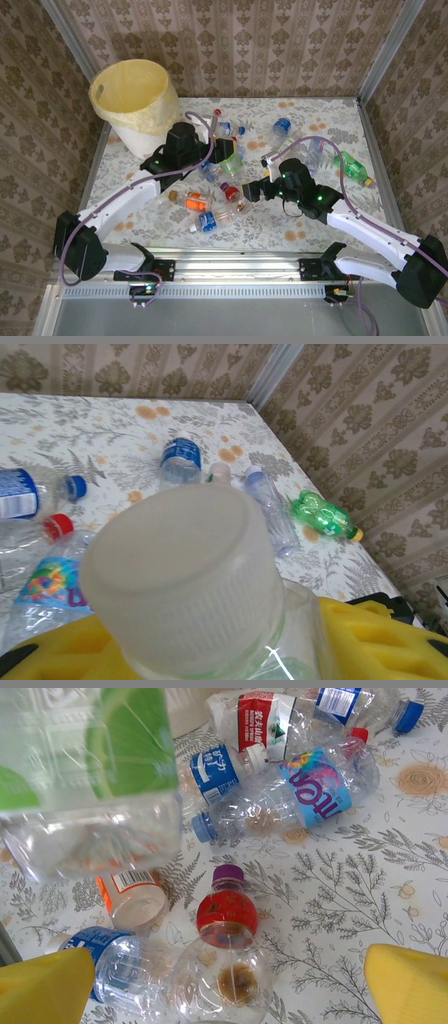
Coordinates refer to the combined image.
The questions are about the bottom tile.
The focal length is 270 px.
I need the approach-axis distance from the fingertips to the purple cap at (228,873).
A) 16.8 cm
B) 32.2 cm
A
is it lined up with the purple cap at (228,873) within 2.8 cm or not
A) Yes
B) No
B
